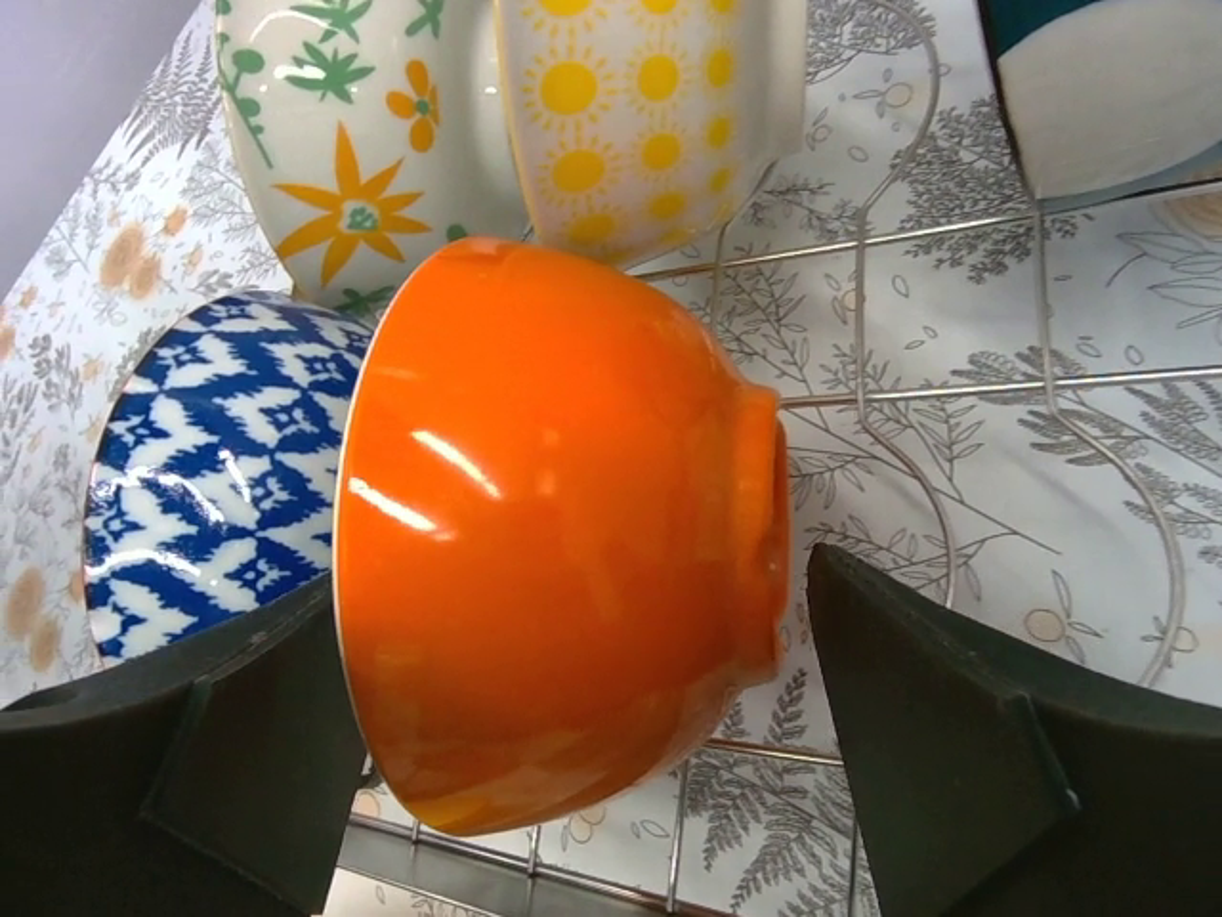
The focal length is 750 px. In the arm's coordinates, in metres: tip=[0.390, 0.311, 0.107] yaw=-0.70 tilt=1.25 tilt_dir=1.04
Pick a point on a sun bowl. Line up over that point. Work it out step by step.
Sun bowl: pixel (631, 115)
Spot straight below the gripper: (604, 563)
Offset right in the image ≈ 0.020 m
Offset up in the image ≈ 0.081 m
Image right, in the arm's axes = (cos(yaw), sin(yaw)) = (cos(-0.70), sin(-0.70)) = (0.765, -0.644)
Image up, in the arm's axes = (-sin(yaw), cos(yaw)) = (0.644, 0.765)
Move = offset right · image right + offset up · image up = 0.020 · (0.765, -0.644) + 0.081 · (0.644, 0.765) = (0.067, 0.049) m
Target = tip + move = (0.390, 0.311) + (0.067, 0.049) = (0.457, 0.360) m
Length of the move = √(0.067² + 0.049²) = 0.083 m
Lined up before the move (within 0.02 m)? 0.083 ≥ 0.02, so no
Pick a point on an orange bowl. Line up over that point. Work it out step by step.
Orange bowl: pixel (554, 631)
Spot straight below the gripper: (604, 563)
Offset right in the image ≈ 0.014 m (as if seen from straight overhead; perspective puts the point's pixel left of the landing spot)
Offset up in the image ≈ -0.018 m
Image right, in the arm's axes = (cos(yaw), sin(yaw)) = (cos(-0.70), sin(-0.70)) = (0.765, -0.644)
Image up, in the arm's axes = (-sin(yaw), cos(yaw)) = (0.644, 0.765)
Move = offset right · image right + offset up · image up = 0.014 · (0.765, -0.644) + (-0.018) · (0.644, 0.765) = (-0.001, -0.023) m
Target = tip + move = (0.390, 0.311) + (-0.001, -0.023) = (0.389, 0.288) m
Length of the move = √((-0.001)² + (-0.023)²) = 0.023 m
Lined up before the move (within 0.02 m)? 0.023 ≥ 0.02, so no
